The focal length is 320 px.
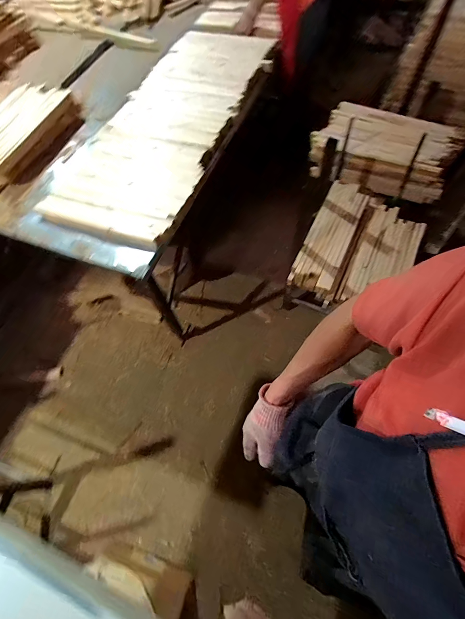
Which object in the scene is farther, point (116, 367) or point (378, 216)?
point (116, 367)

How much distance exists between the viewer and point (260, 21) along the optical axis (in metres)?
1.668

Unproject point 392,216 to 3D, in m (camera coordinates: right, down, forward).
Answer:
(0.630, -0.367, 1.244)

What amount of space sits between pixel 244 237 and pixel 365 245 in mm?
737

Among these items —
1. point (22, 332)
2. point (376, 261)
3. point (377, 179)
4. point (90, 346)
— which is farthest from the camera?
point (90, 346)

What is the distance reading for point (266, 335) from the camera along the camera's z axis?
1.513m

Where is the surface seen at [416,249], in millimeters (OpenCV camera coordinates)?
(687, -225, 1183)

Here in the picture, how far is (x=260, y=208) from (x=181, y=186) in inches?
24.63

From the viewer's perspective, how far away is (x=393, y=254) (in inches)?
46.65

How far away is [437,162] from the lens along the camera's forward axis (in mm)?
1241

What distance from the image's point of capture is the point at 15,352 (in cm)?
147.6

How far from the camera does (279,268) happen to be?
73.90 inches

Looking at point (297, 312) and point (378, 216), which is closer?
point (378, 216)

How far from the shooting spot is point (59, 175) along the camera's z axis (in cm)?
121.5

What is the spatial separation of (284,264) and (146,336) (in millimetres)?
889

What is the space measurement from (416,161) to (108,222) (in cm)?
118.1

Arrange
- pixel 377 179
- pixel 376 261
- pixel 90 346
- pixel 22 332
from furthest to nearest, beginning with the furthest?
1. pixel 90 346
2. pixel 22 332
3. pixel 377 179
4. pixel 376 261

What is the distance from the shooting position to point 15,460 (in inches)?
52.58

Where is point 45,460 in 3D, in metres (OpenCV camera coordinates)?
(-0.802, 0.651, 1.357)

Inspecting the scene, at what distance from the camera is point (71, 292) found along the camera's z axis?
1.537 m

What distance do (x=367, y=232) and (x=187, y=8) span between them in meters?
1.757

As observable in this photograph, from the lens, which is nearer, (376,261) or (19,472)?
(376,261)

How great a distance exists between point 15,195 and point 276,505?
5.219 feet
